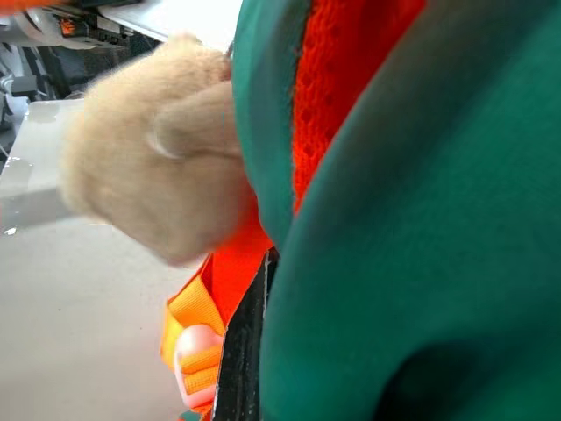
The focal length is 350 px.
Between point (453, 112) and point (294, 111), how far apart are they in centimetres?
2.6

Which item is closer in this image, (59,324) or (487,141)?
(487,141)

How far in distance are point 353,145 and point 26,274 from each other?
0.358m

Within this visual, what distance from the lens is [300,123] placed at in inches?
2.44

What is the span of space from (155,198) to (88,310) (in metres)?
0.230

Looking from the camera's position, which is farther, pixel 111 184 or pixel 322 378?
pixel 111 184

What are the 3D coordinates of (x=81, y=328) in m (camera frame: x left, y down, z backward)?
(0.151, 0.092, -0.268)

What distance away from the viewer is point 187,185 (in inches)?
4.00

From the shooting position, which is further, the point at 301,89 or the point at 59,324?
the point at 59,324

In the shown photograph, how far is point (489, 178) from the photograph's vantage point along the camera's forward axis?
0.046 metres

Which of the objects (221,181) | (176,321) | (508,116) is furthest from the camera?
(176,321)

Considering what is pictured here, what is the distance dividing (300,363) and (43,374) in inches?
10.18

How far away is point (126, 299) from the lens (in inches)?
11.44

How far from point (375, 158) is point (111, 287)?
30.5 cm

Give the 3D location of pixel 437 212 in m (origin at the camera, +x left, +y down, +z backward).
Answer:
(-0.023, 0.000, -0.049)

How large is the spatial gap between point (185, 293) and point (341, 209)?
5.22 inches

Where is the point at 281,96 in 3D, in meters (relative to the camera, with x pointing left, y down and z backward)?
(-0.001, -0.021, -0.063)

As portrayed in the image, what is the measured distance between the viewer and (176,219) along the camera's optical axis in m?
0.105

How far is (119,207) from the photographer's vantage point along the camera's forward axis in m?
0.107

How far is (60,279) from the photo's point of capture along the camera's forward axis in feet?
1.008

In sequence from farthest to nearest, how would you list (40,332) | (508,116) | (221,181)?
1. (40,332)
2. (221,181)
3. (508,116)

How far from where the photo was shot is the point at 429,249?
0.167 feet

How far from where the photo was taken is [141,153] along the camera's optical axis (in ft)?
0.339
